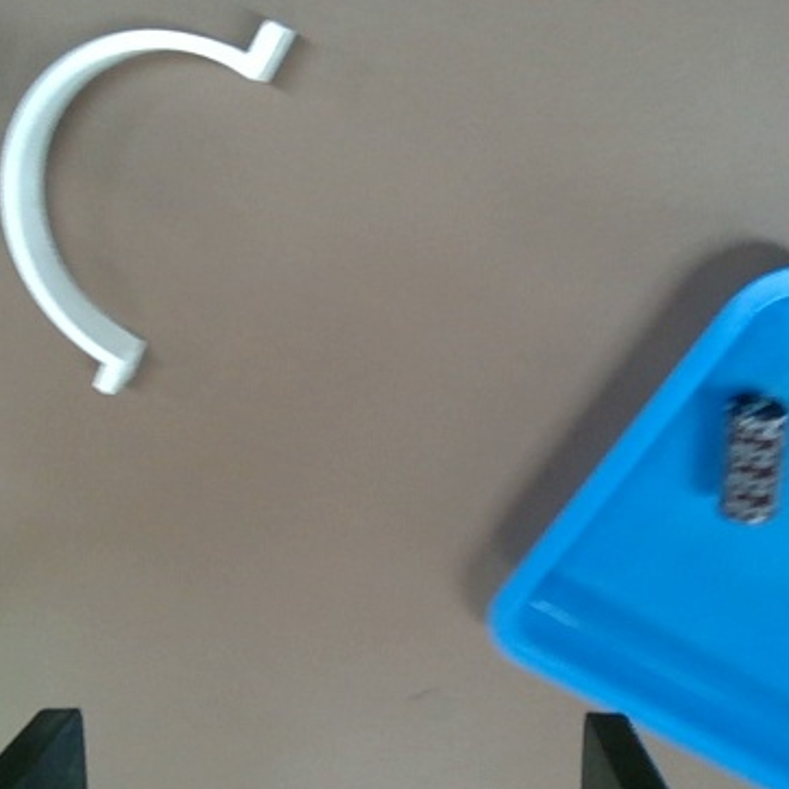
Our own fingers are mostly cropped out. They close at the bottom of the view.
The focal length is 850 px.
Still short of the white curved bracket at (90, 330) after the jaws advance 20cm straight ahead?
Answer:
yep
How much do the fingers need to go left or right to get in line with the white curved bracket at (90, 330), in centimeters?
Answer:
Around 14.0cm to the left.
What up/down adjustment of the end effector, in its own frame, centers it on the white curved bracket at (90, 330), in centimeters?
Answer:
Move the gripper 9.4cm up.
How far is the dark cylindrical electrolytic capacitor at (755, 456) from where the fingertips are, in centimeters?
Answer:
roughly 32.1cm
